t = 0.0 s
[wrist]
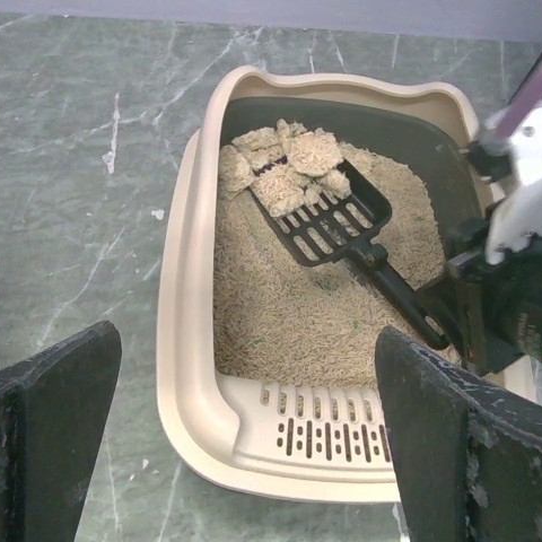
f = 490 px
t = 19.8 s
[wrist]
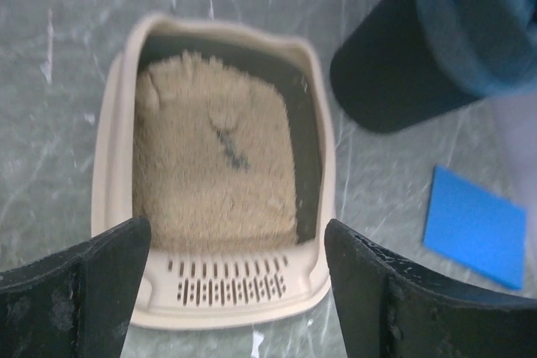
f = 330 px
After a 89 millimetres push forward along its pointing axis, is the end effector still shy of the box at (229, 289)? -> no
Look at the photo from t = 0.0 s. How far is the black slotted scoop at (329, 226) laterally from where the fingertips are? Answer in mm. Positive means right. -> +61
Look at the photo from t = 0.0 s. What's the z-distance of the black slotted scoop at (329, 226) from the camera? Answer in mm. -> 448
